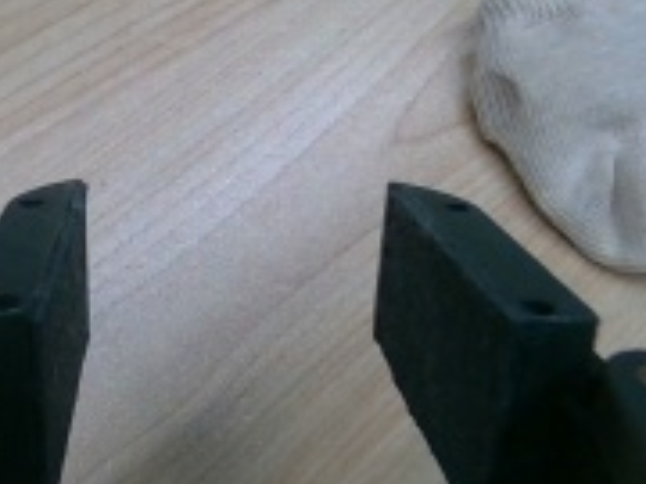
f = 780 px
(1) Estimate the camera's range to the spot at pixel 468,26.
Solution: ~0.187 meters.
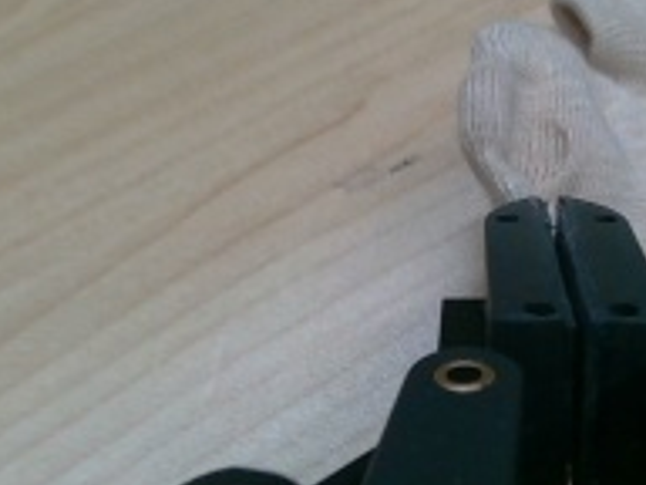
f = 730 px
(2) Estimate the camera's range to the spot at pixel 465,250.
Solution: ~0.147 meters.
